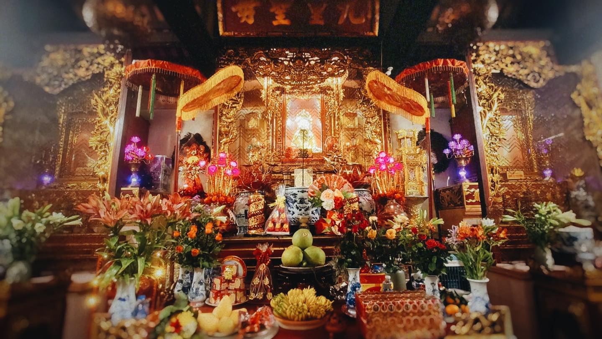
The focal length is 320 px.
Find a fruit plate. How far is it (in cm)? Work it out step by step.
Pixel: (304, 268)
Edges: (280, 268), (329, 265)
Size in pixels = sqrt((329 - 280)^2 + (268 - 265)^2) = 49 px
Real size: about 30.7 cm
Distance = focal length * real size / size in pixels = 320 * 30.7 / 49 = 200.5 cm
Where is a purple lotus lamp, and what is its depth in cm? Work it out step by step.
Pixel: (136, 159)
Edges: (135, 186), (137, 136)
Size in pixels = sqrt((137 - 135)^2 + (186 - 136)^2) = 50 px
Real size: about 55.5 cm
Distance = focal length * real size / size in pixels = 320 * 55.5 / 50 = 355.2 cm
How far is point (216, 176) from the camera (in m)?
3.328
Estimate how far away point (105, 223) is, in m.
1.578
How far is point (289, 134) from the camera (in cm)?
386.7
